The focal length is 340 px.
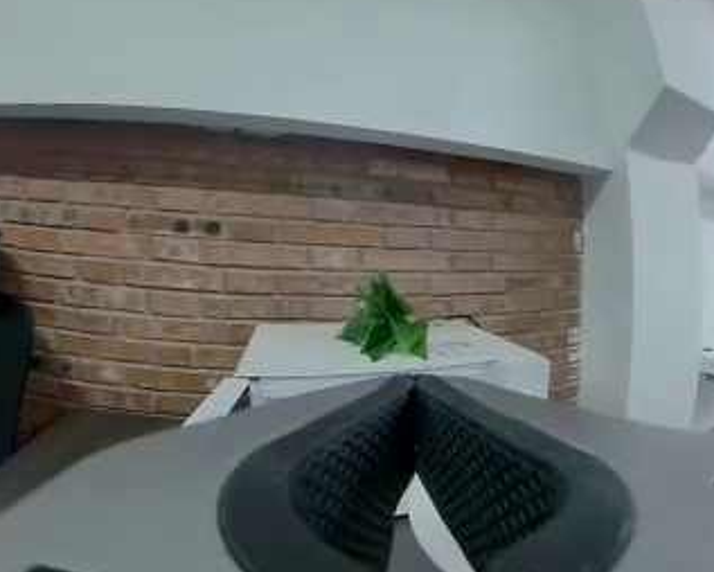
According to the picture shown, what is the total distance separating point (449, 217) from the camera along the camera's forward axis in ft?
2.775

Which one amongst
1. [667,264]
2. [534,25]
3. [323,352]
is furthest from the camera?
[667,264]

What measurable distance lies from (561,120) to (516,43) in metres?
0.253

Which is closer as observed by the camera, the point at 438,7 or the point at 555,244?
the point at 438,7

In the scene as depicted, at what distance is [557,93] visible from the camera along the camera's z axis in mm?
736

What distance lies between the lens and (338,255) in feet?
2.636

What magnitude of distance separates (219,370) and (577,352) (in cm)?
101.8

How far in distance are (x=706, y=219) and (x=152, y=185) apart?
214.3 centimetres

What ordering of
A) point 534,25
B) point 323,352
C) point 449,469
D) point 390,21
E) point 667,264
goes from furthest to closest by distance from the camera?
point 667,264 → point 534,25 → point 390,21 → point 323,352 → point 449,469

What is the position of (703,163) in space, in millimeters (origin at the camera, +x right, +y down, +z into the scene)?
(1372, -426, 869)

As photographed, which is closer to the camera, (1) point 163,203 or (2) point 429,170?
(1) point 163,203

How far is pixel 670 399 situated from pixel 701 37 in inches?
49.86

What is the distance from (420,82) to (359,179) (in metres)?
0.273

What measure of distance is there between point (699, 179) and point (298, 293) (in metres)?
1.571

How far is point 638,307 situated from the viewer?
76.3 cm

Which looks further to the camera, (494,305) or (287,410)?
(494,305)

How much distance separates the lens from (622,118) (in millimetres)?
712

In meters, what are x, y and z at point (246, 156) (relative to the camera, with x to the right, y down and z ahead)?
(-0.264, -0.291, 0.746)

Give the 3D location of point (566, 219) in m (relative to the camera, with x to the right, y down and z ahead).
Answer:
(0.651, -0.189, 0.918)

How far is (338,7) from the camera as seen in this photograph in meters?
0.619

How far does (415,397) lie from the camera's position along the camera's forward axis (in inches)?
4.29

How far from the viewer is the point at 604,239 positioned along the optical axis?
2.770ft

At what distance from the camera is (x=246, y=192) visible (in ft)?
2.473
